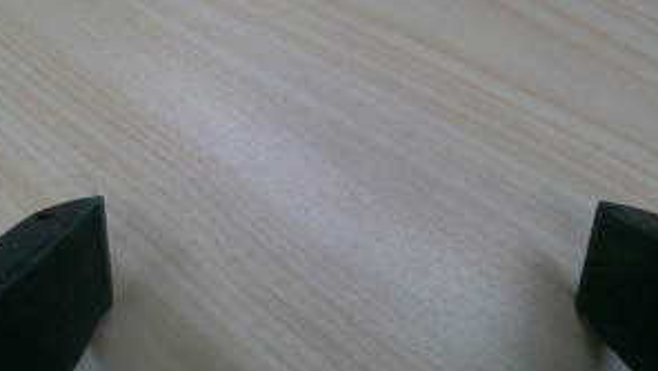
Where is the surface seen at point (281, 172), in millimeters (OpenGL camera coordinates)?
(-11, 3, -109)

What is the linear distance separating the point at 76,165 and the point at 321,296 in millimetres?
63

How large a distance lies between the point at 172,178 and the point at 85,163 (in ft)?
0.069

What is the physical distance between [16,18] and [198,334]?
3.98 inches

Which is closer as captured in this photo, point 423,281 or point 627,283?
point 627,283

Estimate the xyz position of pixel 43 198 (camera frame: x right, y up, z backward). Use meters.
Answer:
(-0.064, -0.003, -0.103)

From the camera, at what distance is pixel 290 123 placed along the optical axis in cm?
11.5

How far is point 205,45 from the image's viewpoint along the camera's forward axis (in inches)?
4.89

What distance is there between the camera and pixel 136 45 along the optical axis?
0.123 m

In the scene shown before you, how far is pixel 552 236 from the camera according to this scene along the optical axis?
10.7 centimetres

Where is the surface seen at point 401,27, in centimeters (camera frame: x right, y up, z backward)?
(1.9, 4.2, -13.1)

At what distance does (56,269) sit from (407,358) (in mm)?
64

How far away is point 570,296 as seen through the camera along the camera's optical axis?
10.1cm

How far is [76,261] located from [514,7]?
0.126 metres

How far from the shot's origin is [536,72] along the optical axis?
0.415 feet

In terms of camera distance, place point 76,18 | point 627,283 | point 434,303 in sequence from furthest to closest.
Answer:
point 76,18 → point 434,303 → point 627,283

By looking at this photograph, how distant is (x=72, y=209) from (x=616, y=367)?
0.102 metres

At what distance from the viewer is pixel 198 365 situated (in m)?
0.091

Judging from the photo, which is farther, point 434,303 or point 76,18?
point 76,18

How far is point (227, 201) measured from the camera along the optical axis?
0.105 metres

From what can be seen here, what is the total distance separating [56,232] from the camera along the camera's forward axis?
0.217ft

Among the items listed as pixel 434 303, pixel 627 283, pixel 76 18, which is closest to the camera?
pixel 627 283
